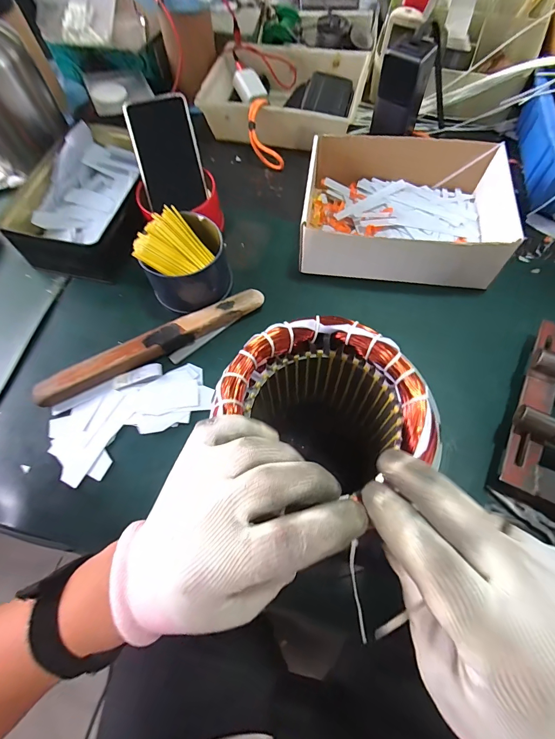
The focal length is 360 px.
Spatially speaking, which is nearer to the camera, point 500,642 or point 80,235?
point 500,642

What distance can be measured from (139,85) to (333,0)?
0.39 meters

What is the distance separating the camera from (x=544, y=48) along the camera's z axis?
0.55 meters

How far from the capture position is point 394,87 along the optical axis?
0.50 m

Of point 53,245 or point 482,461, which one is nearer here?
point 482,461

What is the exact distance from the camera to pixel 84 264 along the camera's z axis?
1.527 ft

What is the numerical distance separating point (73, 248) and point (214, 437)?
38.0cm

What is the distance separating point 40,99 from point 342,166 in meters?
0.46

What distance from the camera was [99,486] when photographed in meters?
0.38

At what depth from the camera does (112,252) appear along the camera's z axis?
0.46 metres

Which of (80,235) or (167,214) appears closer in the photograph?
(167,214)

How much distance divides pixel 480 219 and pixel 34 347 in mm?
605

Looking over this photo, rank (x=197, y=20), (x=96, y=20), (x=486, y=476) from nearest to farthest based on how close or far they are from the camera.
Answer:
(x=486, y=476) < (x=197, y=20) < (x=96, y=20)

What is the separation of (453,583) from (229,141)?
0.69 metres

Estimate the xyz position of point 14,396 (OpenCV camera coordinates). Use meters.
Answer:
(-0.310, 0.032, 0.429)

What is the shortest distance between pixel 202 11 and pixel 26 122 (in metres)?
0.32

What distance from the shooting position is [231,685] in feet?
1.50

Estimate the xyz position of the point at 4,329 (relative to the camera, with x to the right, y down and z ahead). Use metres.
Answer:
(-0.353, -0.052, 0.472)

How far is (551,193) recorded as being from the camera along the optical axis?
47.8 centimetres

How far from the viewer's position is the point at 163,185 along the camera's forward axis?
481 mm

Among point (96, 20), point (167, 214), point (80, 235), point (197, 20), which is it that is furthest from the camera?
point (96, 20)

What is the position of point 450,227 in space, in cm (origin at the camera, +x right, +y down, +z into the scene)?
(23.1, -18.9, 48.6)

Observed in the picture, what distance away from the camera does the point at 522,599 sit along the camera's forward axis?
0.481 ft
